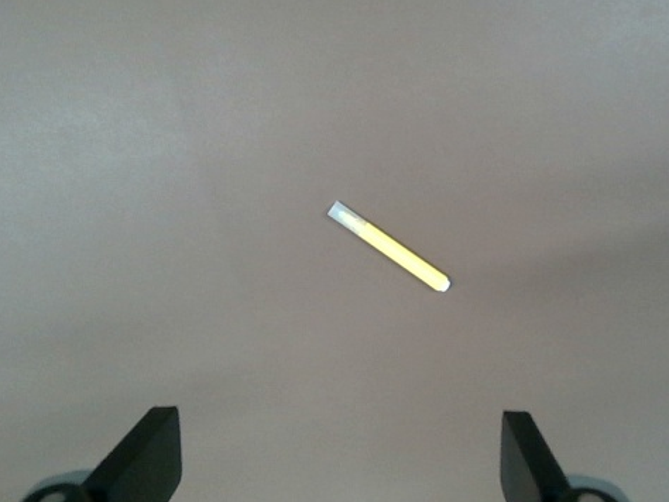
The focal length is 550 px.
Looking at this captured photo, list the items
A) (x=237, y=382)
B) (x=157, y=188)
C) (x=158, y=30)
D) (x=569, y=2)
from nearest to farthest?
(x=569, y=2), (x=158, y=30), (x=157, y=188), (x=237, y=382)

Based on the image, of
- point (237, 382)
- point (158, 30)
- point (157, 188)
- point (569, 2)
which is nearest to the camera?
point (569, 2)

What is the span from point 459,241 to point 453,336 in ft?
0.31

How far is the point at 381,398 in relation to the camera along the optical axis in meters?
0.55

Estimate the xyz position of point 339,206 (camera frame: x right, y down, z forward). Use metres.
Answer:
(0.005, -0.041, 0.506)

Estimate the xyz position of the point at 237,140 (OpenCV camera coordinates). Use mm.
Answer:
(-87, -101, 502)

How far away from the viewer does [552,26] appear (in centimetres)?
45.6

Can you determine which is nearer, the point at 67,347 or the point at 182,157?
the point at 182,157

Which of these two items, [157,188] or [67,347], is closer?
[157,188]

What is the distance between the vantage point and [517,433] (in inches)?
5.21

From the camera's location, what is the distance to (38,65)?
0.50m

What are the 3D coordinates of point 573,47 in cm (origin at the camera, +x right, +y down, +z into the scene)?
(21.2, -18.1, 45.9)

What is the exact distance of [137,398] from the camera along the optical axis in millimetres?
570

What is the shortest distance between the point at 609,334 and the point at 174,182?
441mm

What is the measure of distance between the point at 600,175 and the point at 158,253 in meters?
0.42

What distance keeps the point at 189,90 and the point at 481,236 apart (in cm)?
29.8

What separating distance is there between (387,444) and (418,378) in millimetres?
79

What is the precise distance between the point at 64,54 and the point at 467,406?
1.649 ft

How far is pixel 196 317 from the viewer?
54.5cm

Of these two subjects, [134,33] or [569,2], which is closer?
[569,2]

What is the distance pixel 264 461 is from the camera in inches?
22.69

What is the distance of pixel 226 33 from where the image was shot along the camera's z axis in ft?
1.58

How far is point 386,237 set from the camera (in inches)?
19.89
